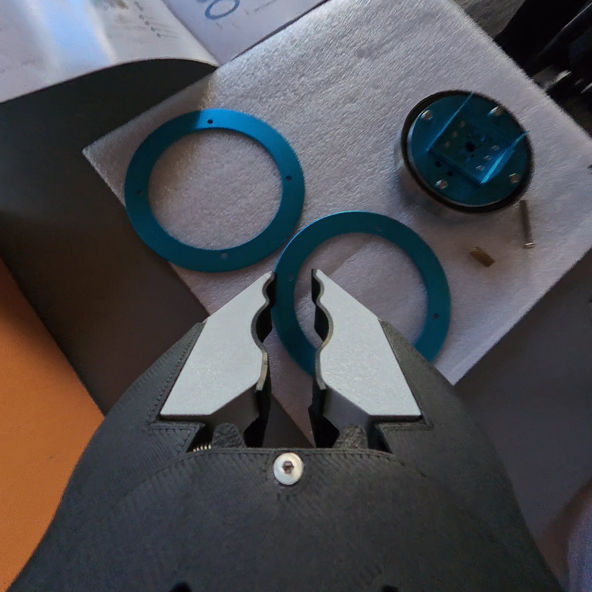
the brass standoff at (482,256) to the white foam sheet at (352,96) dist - 15.3 centimeters.
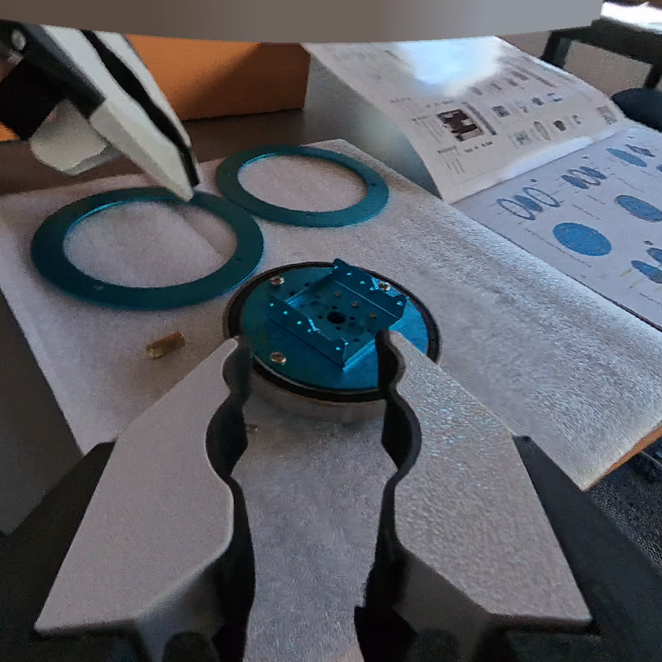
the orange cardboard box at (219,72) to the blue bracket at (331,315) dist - 29.4 centimeters.
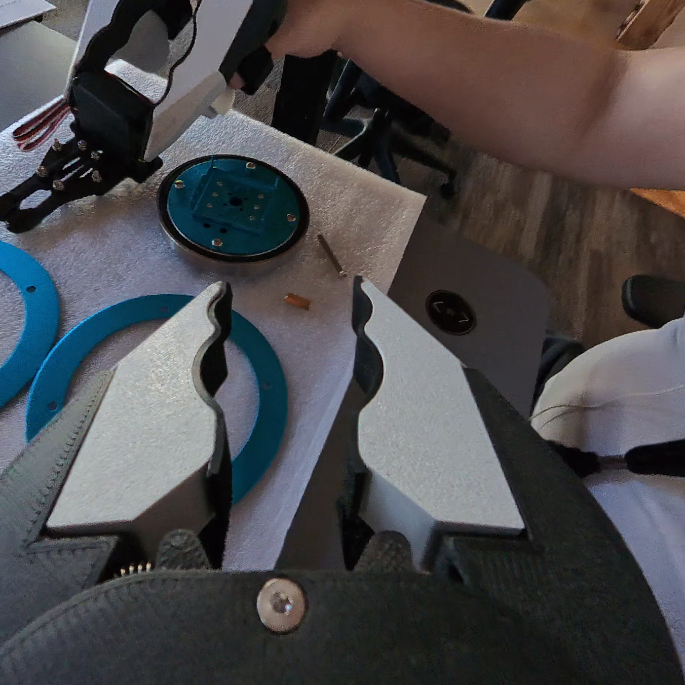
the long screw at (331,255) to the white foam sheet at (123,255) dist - 12.6 centimeters.
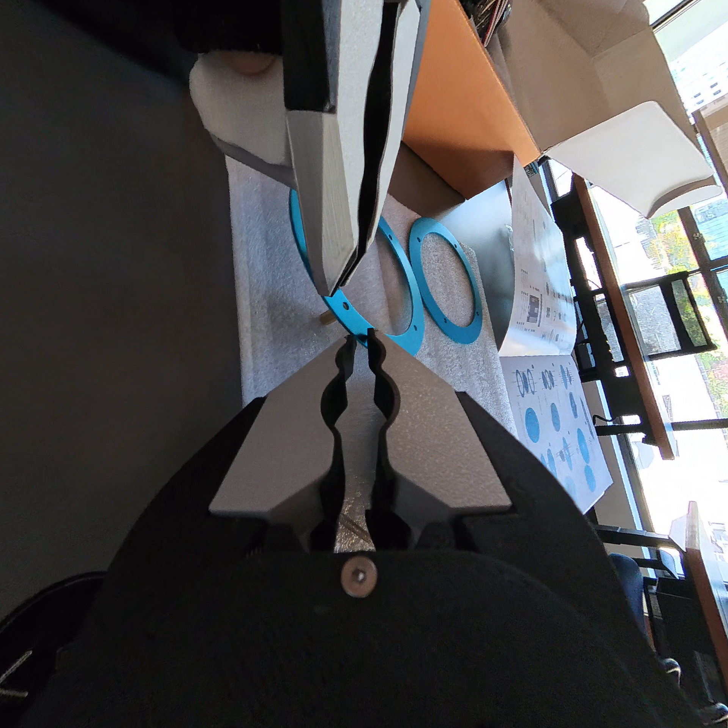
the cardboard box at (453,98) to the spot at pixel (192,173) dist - 23.2 centimeters.
